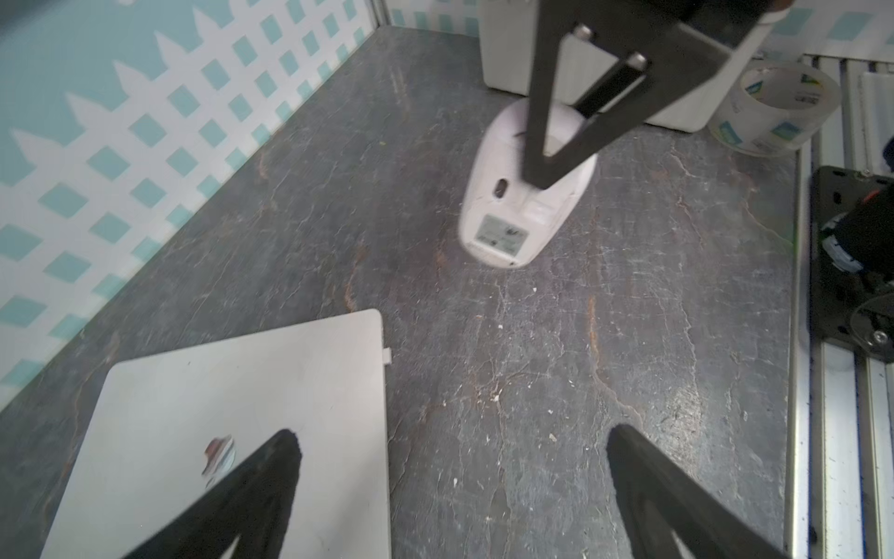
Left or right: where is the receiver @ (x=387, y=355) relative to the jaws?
left
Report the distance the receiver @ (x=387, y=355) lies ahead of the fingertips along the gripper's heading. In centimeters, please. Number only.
18.1
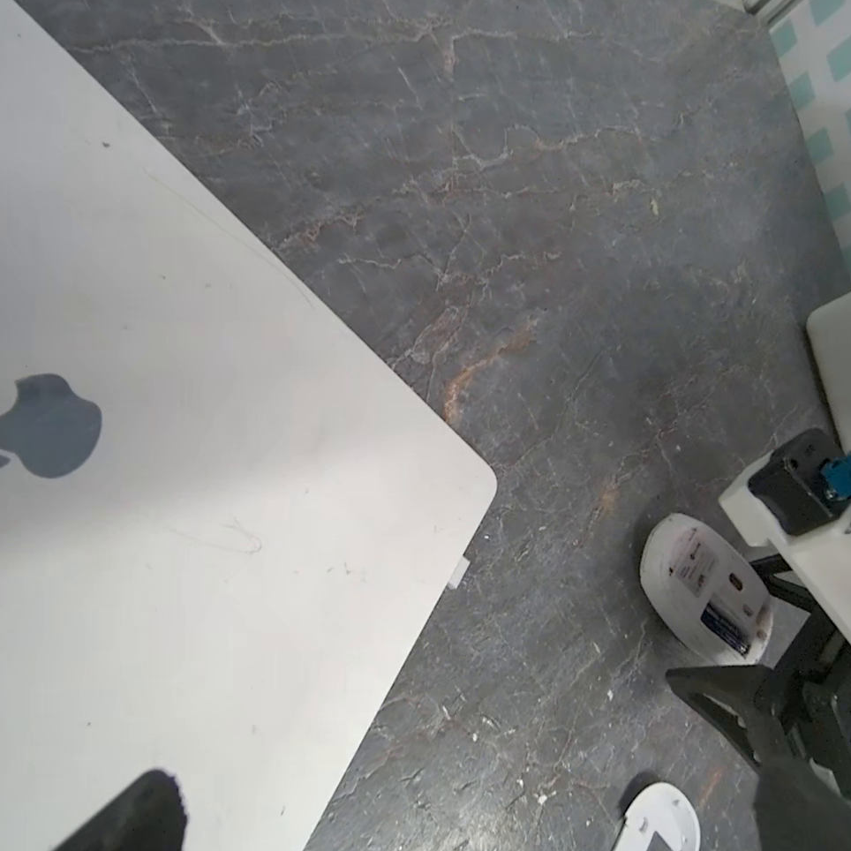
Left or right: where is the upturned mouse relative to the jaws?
right
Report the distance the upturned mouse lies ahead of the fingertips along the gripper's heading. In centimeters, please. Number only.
21.8
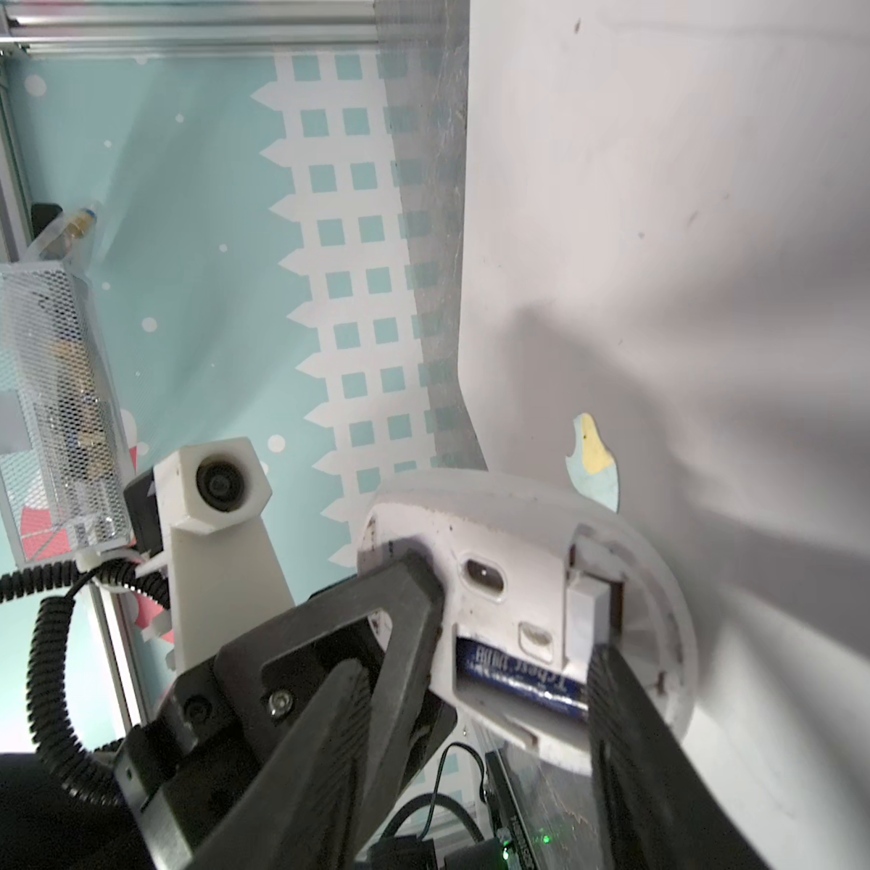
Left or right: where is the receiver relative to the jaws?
right
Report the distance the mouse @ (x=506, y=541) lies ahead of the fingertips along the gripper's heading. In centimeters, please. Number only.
2.7
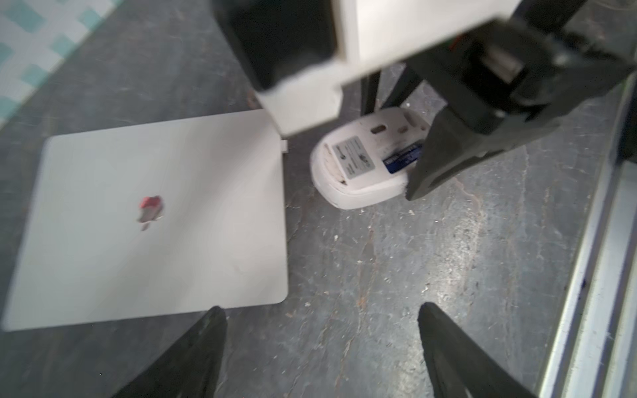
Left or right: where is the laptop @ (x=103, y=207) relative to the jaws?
left
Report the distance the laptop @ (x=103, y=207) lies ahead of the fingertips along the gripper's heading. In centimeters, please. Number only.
16.7
